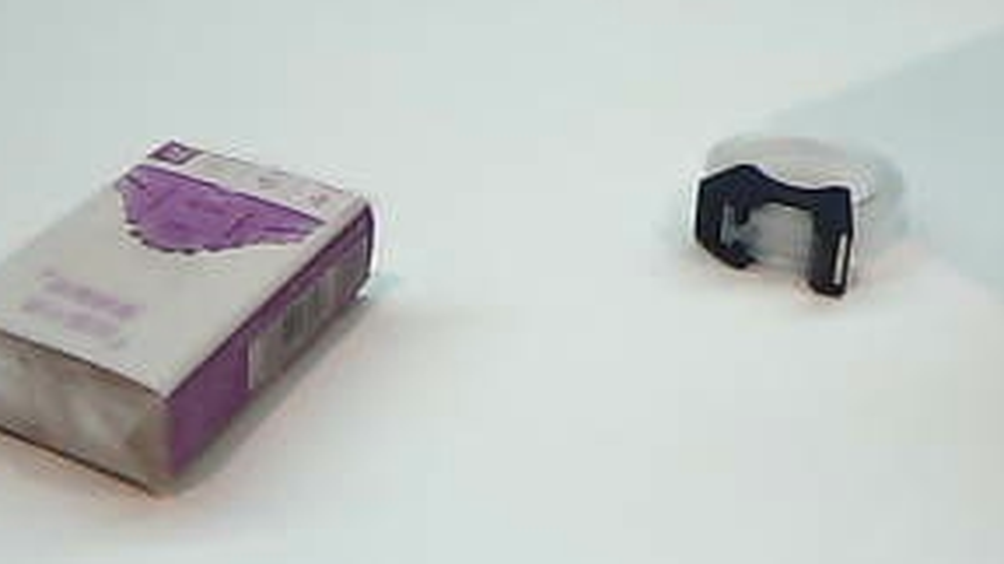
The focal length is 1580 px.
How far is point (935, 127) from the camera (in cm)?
43.6
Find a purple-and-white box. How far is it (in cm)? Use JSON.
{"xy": [120, 338], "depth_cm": 30.2}
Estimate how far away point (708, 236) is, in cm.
37.9
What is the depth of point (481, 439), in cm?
32.4
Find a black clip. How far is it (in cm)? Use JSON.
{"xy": [743, 187], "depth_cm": 37.6}
